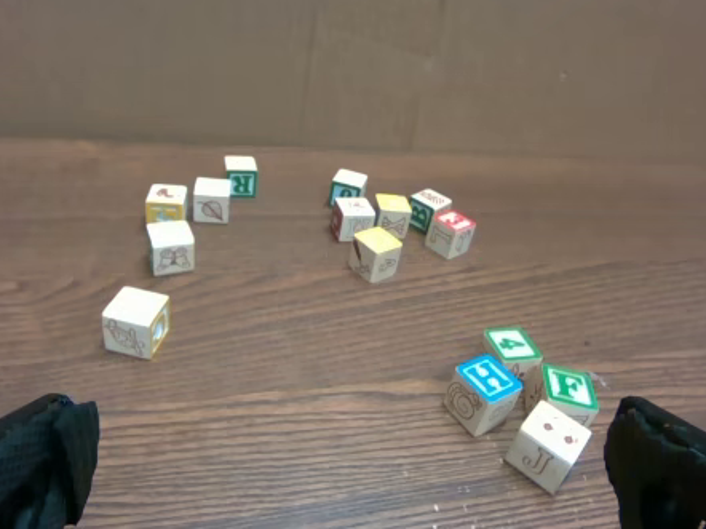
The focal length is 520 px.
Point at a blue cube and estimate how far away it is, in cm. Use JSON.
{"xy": [486, 381], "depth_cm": 30.5}
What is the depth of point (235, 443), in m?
0.28
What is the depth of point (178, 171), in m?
0.54
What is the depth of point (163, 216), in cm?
42.8
